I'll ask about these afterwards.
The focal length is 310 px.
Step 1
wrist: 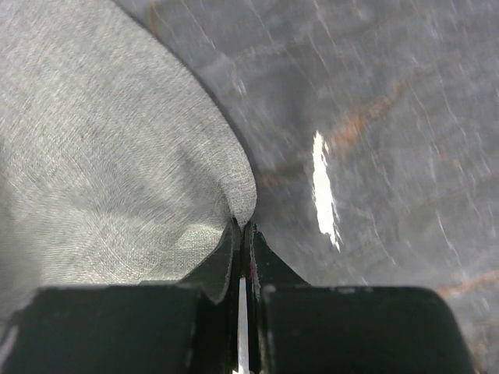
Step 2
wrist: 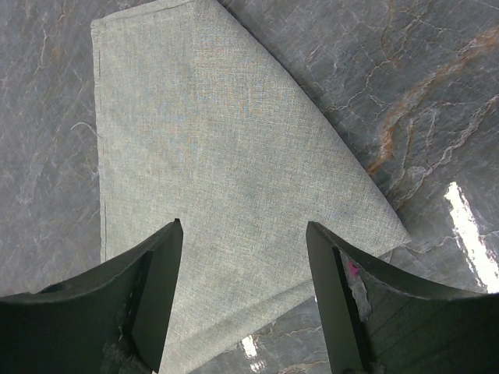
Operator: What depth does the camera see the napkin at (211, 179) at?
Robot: 0.273 m
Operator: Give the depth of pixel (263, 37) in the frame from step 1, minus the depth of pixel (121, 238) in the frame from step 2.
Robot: -0.216 m
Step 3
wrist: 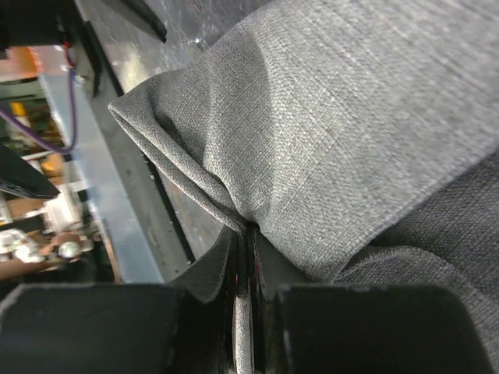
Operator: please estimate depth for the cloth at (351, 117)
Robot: 0.087 m
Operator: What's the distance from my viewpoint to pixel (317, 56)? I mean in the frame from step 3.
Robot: 0.091 m
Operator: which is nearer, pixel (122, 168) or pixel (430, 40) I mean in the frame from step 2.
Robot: pixel (430, 40)
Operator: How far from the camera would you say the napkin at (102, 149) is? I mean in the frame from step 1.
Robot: 0.147 m
